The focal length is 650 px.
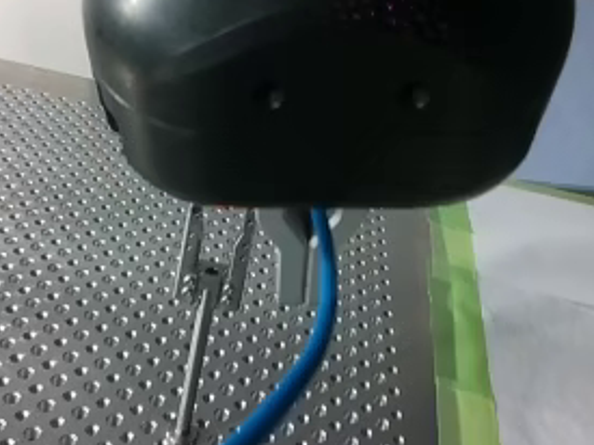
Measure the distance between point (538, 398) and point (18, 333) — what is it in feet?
1.177

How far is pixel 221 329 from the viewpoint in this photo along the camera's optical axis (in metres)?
0.450

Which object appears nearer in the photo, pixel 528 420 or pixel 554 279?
pixel 528 420

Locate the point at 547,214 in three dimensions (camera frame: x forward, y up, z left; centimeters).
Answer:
(71.6, 0.7, -26.4)

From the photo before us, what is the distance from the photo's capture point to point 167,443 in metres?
0.363

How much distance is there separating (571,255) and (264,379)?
1.239ft

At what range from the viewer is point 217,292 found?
1.014 feet

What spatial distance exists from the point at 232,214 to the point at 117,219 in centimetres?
9.9

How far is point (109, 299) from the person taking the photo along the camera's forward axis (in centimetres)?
45.0

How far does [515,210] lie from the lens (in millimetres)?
708

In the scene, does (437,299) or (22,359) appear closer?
(22,359)

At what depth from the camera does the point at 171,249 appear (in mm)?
513

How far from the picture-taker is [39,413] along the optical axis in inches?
14.16

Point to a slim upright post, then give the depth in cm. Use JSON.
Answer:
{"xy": [195, 374], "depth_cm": 34.0}

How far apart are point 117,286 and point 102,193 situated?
12.5 centimetres

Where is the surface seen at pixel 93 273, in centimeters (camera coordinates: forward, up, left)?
(47.0, -3.7, 14.8)

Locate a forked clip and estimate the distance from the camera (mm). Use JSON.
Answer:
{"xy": [212, 279], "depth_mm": 305}

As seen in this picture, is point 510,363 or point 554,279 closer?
point 510,363

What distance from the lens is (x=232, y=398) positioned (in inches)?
15.77
